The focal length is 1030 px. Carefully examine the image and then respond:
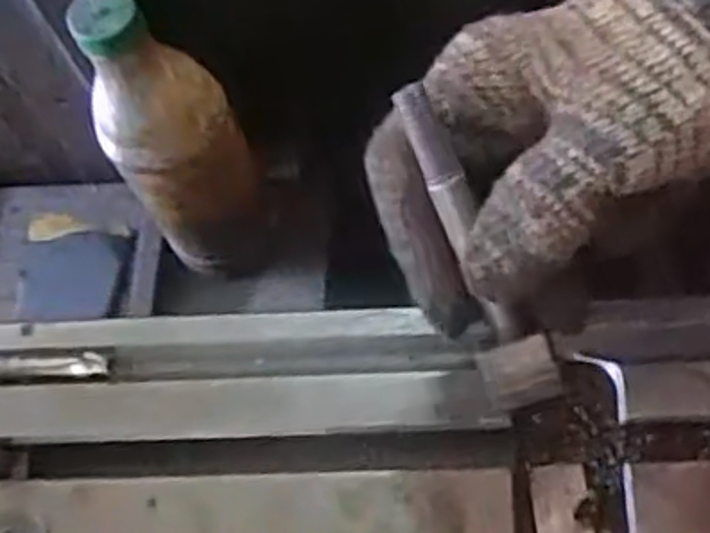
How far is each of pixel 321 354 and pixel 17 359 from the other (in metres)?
0.123

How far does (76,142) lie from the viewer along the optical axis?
645 millimetres

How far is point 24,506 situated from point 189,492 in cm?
6.2

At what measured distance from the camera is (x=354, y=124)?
65.6 centimetres

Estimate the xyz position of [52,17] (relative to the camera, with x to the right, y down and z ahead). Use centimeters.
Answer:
(-14.9, -12.4, 53.4)

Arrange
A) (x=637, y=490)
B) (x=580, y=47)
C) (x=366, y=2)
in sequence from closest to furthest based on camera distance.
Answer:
(x=580, y=47), (x=637, y=490), (x=366, y=2)

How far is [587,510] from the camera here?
399 mm

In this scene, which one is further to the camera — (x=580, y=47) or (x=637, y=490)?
(x=637, y=490)

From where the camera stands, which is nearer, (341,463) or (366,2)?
(341,463)

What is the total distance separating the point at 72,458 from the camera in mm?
418

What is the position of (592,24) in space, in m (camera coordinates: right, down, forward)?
(0.075, -0.077, 0.320)

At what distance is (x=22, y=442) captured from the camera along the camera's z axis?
0.422 metres

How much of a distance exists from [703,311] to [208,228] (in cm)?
30.3

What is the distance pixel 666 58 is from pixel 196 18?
13.03 inches

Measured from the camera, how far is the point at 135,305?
25.26 inches

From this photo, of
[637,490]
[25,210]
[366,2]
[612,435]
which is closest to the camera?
[637,490]

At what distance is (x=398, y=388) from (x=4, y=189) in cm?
37.8

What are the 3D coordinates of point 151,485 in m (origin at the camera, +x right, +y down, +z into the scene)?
(-0.077, 0.084, 0.407)

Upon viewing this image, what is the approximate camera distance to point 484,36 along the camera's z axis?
13.05 inches

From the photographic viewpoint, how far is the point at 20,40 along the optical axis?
56.4 cm

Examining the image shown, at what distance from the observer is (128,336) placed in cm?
43.5

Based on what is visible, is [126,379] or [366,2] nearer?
[126,379]

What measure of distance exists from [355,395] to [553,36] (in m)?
0.163
